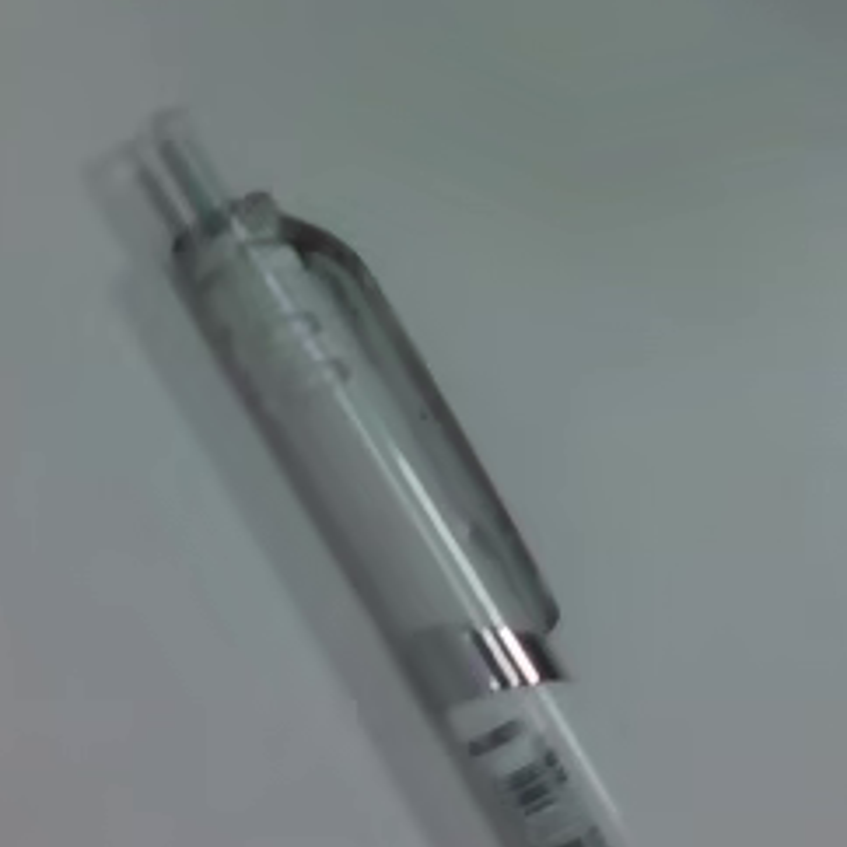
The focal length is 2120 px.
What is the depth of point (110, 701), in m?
0.195
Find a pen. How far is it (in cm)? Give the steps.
Pixel: (323, 362)
Opposite edges: (382, 628), (524, 545)
Apparent size = √((524 − 382)² + (628 − 545)²) = 164 px
Physical size ≈ 1.6 cm
Distance from the camera = focal length × physical size / apparent size = 2120 × 1.6 / 164 = 20.7 cm
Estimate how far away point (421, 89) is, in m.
0.222
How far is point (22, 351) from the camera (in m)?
0.203
